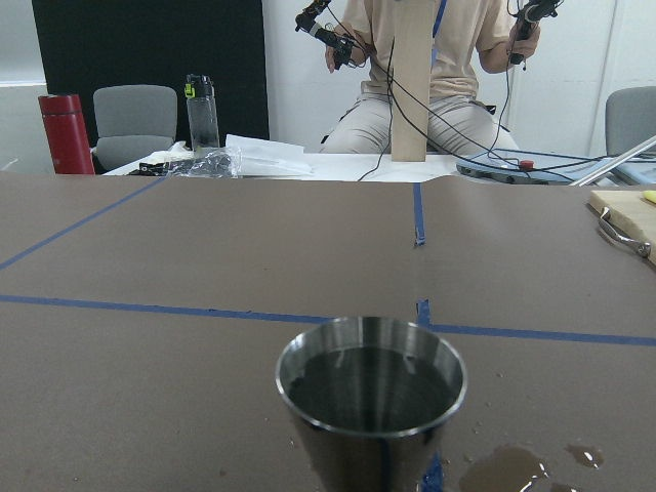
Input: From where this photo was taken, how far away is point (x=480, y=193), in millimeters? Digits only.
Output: 659
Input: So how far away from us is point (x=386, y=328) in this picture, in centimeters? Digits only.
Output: 13.4
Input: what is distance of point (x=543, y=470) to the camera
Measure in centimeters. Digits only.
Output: 23.1
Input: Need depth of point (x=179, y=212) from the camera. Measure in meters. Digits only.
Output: 0.606
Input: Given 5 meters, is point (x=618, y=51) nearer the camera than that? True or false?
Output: true
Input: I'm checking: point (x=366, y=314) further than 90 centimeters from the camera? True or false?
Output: false
